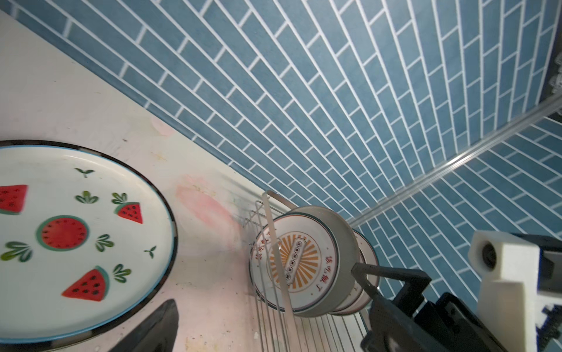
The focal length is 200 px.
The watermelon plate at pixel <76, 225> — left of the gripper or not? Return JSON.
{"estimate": true}
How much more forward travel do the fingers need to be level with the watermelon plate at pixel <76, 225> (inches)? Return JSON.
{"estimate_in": 5.2}
